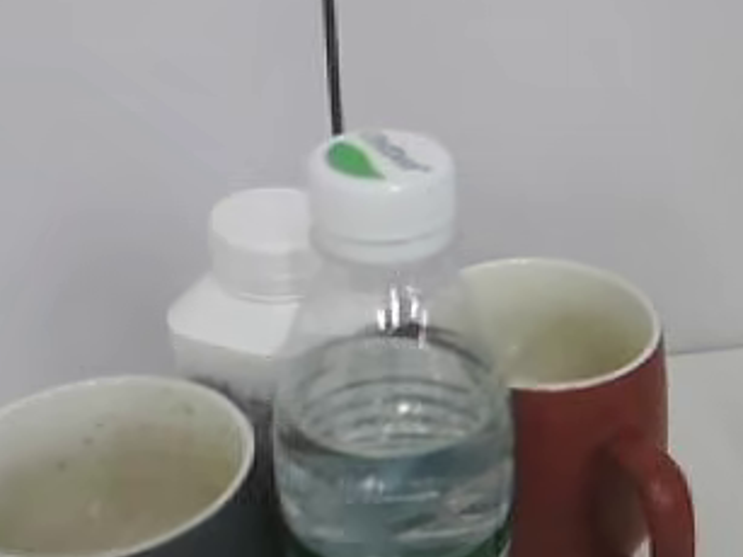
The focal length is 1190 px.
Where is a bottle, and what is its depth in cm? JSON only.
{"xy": [395, 434], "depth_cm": 27.5}
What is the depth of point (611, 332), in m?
0.388
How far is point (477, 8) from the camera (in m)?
0.405
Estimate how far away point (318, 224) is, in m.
0.250
